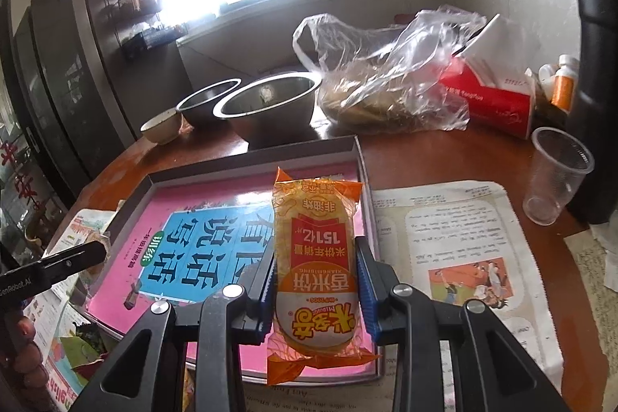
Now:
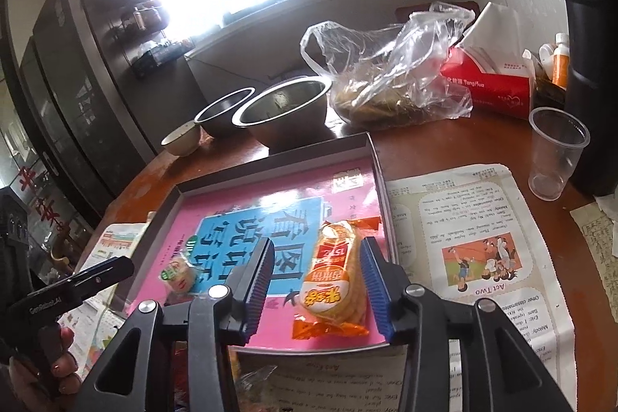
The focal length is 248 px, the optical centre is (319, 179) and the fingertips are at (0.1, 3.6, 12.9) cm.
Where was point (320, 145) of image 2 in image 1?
[303, 145]
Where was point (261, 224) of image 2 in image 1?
[232, 226]
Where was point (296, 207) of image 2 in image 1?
[271, 210]
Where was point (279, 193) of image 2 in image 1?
[254, 193]
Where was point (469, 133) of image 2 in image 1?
[462, 147]
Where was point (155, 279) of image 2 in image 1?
[117, 274]
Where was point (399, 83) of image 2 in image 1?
[394, 86]
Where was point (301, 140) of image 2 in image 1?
[283, 138]
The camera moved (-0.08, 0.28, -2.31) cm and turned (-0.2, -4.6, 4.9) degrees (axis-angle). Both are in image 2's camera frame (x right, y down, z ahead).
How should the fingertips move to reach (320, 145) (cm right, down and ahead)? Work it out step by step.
Match in image 1: (303, 145)
Lens distortion: small
Without the rotation = (303, 145) rotated by (0.2, 4.6, -4.9) degrees = (320, 145)
Disparity in x = 320 - 320 = 0 px, too small to triangulate
Estimated depth ≈ 29.3 cm
Right of the camera = (x - centre x) · depth / focal length = (320 - 319) · 29.3 / 248 = 0.1 cm
Down from the camera = (y - centre y) · depth / focal length = (145 - 179) · 29.3 / 248 = -4.0 cm
Offset = (right, down, depth) - fingertips = (0.1, -4.0, 29.3) - (0.1, 3.6, 12.9) = (0.0, -7.6, 16.4) cm
Between the fingers? no
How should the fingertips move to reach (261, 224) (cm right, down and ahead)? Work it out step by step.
Match in image 1: (232, 226)
Lens distortion: small
Without the rotation = (232, 226) rotated by (0.2, 4.6, -4.9) degrees = (258, 230)
Disparity in y = 230 - 224 = 6 px, too small to triangulate
Estimated depth ≈ 26.0 cm
Right of the camera = (x - centre x) · depth / focal length = (261 - 319) · 26.0 / 248 = -6.1 cm
Down from the camera = (y - centre y) · depth / focal length = (224 - 179) · 26.0 / 248 = 4.7 cm
Offset = (right, down, depth) - fingertips = (-6.1, 4.7, 26.0) - (0.1, 3.6, 12.9) = (-6.2, 1.1, 13.1) cm
Between the fingers? no
